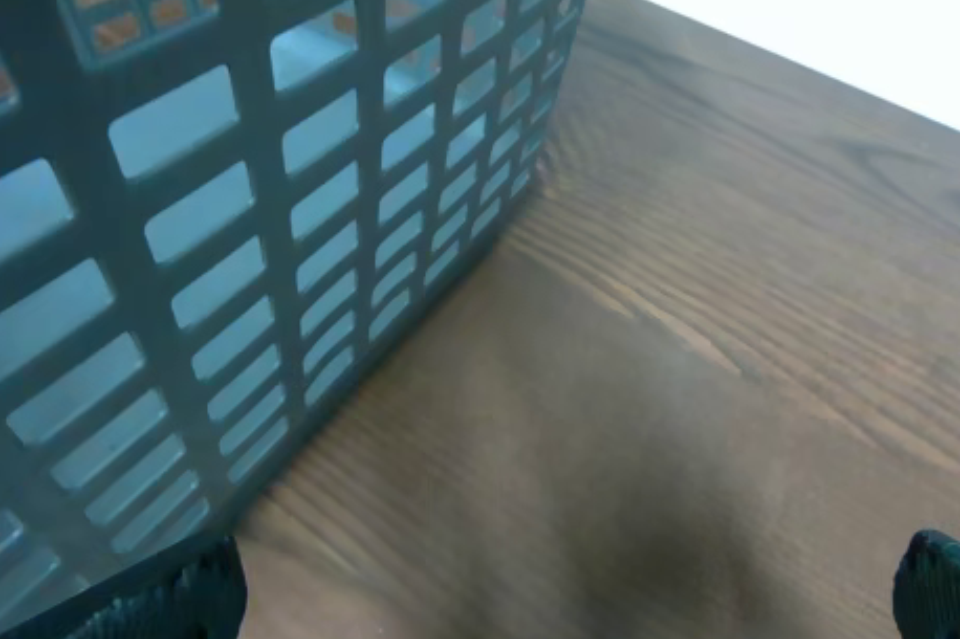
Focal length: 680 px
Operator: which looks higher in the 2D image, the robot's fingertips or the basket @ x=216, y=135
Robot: The basket @ x=216, y=135.
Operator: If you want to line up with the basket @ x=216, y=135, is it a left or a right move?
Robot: Left.
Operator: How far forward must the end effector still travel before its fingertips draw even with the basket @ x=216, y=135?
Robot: 64 millimeters.
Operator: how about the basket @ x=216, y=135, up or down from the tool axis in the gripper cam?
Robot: Up.
